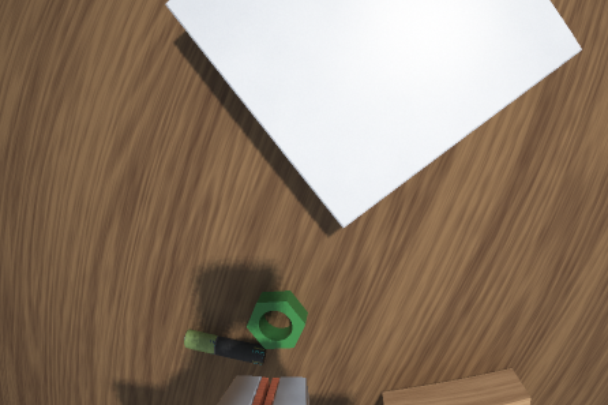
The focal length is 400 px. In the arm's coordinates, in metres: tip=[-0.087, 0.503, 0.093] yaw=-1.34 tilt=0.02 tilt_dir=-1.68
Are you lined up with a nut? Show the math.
Nut: pixel (276, 333)
Where the gripper would land: (309, 270)
Error right in the image ≈ -0.019 m
Error up in the image ≈ -0.032 m
Image right, in the arm's axes = (cos(yaw), sin(yaw)) = (cos(-1.34), sin(-1.34)) = (0.229, -0.973)
Image up, in the arm's axes = (-sin(yaw), cos(yaw)) = (0.973, 0.229)
Move = error right * image right + error up * image up = -0.019 * (0.229, -0.973) + (-0.032) * (0.973, 0.229) = (-0.035, 0.011) m
Target = tip + move = (-0.087, 0.503) + (-0.035, 0.011) = (-0.122, 0.514) m
Distance to move = sqrt((-0.035)^2 + 0.011^2) = 0.037 m
Lined up (within 0.02 m)? 0.037 >= 0.02, so no
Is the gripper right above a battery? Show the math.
Battery: pixel (225, 347)
Where the gripper would land: (309, 270)
Error right in the image ≈ -0.046 m
Error up in the image ≈ -0.038 m
Image right, in the arm's axes = (cos(yaw), sin(yaw)) = (cos(-1.34), sin(-1.34)) = (0.229, -0.973)
Image up, in the arm's axes = (-sin(yaw), cos(yaw)) = (0.973, 0.229)
Move = error right * image right + error up * image up = -0.046 * (0.229, -0.973) + (-0.038) * (0.973, 0.229) = (-0.048, 0.036) m
Target = tip + move = (-0.087, 0.503) + (-0.048, 0.036) = (-0.135, 0.539) m
Distance to move = sqrt((-0.048)^2 + 0.036^2) = 0.060 m
Lined up (within 0.02 m)? 0.060 >= 0.02, so no
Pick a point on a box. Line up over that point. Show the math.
Box: pixel (372, 37)
Where the gripper would land: (309, 270)
Error right in the image ≈ 0.031 m
Error up in the image ≈ 0.102 m
Image right, in the arm's axes = (cos(yaw), sin(yaw)) = (cos(-1.34), sin(-1.34)) = (0.229, -0.973)
Image up, in the arm's axes = (-sin(yaw), cos(yaw)) = (0.973, 0.229)
Move = error right * image right + error up * image up = 0.031 * (0.229, -0.973) + 0.102 * (0.973, 0.229) = (0.106, -0.007) m
Target = tip + move = (-0.087, 0.503) + (0.106, -0.007) = (0.019, 0.496) m
Distance to move = sqrt(0.106^2 + (-0.007)^2) = 0.106 m
Lined up before the move (within 0.02 m)? 0.106 >= 0.02, so no
